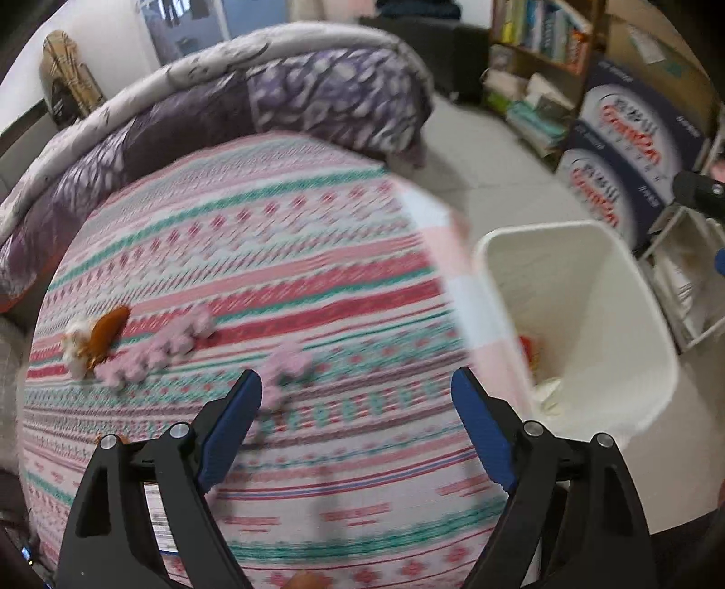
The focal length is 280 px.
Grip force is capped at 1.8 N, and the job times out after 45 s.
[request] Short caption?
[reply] Gripper over a patterned tablecloth
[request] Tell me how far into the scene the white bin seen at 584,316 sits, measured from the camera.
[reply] about 29.4 cm
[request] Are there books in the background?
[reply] Yes, on a shelf
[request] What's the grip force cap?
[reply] 1.8 N
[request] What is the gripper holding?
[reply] Nothing appears to be held between its open fingers.
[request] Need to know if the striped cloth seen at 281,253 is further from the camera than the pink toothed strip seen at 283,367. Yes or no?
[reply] yes
